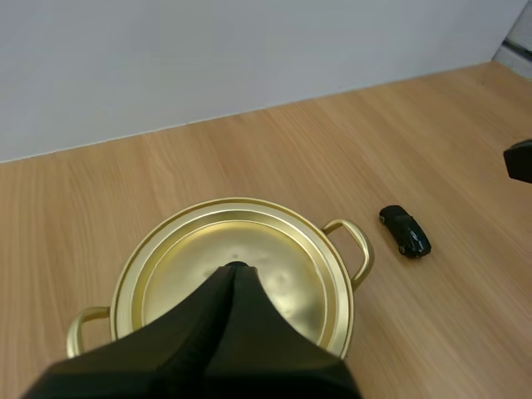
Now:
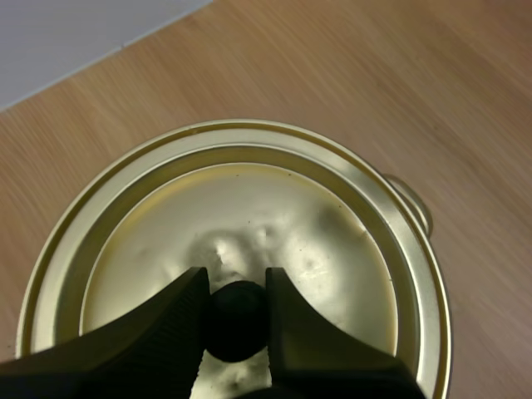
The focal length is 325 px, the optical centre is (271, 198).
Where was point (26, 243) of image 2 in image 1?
[69, 234]
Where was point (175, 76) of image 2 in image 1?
[218, 149]
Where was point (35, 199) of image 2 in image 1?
[88, 206]
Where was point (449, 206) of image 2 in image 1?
[409, 281]
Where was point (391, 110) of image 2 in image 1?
[373, 203]
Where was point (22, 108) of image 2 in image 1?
[103, 146]
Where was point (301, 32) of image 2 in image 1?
[315, 139]
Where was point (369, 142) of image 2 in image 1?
[352, 221]
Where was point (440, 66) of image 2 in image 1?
[414, 181]
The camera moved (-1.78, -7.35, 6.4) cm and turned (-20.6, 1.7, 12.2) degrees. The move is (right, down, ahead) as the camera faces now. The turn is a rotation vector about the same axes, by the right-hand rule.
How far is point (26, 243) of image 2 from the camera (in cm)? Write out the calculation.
Match in image 1: (69, 234)
Lens distortion: small
Corrected for the turn = (69, 234) rotated by (20.6, -1.7, -12.2) degrees = (55, 161)
Parallax in y = 161 - 243 = -82 px
Pixels from centre = 161 - 198 = -37 px
Depth = (focal length * move down - pixels from centre * move ahead) / parallax = (325 * (-7.35) - (-37) * 6.4) / (-82) = (-2388.75 - (-236.8)) / (-82) = -2151.95 / (-82) = 26.2 cm
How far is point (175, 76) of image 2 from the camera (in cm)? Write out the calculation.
Match in image 1: (218, 149)
Lens distortion: small
Corrected for the turn = (218, 149) rotated by (20.6, -1.7, -12.2) degrees = (177, 33)
Parallax in y = 33 - 76 = -43 px
Pixels from centre = 33 - 198 = -165 px
Depth = (focal length * move down - pixels from centre * move ahead) / parallax = (325 * (-7.35) - (-165) * 6.4) / (-43) = (-2388.75 - (-1056)) / (-43) = -1332.75 / (-43) = 31.0 cm
